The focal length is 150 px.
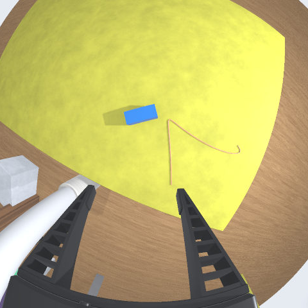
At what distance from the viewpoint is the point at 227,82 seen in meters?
0.360

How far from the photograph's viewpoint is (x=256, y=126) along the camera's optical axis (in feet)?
1.225

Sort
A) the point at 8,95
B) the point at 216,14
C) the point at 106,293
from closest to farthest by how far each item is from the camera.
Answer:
the point at 216,14 → the point at 8,95 → the point at 106,293

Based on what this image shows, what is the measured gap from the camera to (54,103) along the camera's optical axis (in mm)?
386

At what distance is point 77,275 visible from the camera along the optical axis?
146.0cm

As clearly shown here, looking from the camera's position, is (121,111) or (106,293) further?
(106,293)

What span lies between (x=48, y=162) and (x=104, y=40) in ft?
4.419

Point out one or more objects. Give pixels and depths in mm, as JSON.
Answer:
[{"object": "block", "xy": [140, 115], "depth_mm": 344}]

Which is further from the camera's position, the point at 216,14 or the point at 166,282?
the point at 166,282

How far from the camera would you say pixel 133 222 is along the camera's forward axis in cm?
126.0

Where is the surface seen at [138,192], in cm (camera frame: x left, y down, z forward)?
(4.6, 11.4, 41.4)

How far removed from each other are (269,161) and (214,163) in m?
1.230

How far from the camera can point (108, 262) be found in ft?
4.467

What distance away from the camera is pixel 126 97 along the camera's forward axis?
378 millimetres

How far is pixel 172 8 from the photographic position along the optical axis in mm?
326

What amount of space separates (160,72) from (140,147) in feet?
0.727

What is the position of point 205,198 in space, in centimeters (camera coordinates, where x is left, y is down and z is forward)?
(-15.7, 13.3, 40.9)

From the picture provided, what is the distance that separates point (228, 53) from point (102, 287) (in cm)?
285.4
